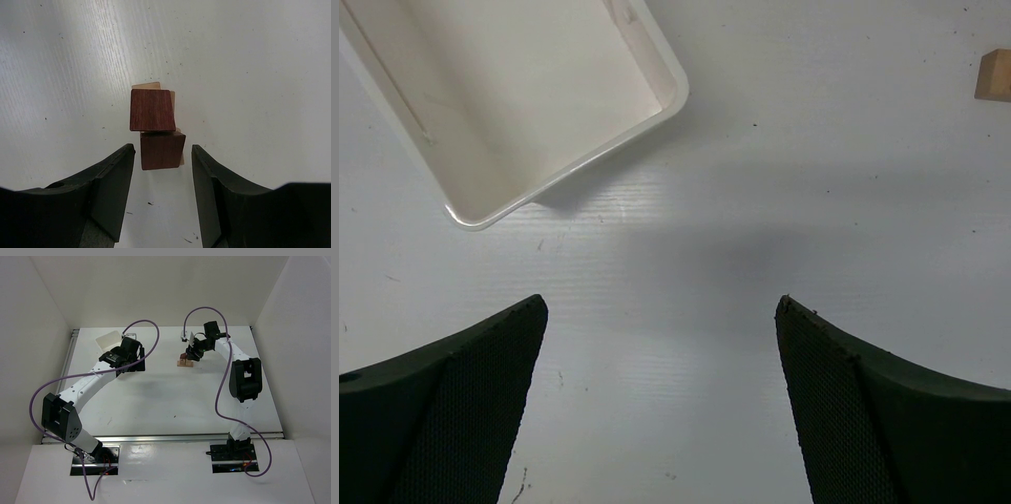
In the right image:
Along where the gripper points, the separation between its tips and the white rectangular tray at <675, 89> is 11.6 cm.
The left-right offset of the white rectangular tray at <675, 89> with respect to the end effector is 0.5 cm to the right.
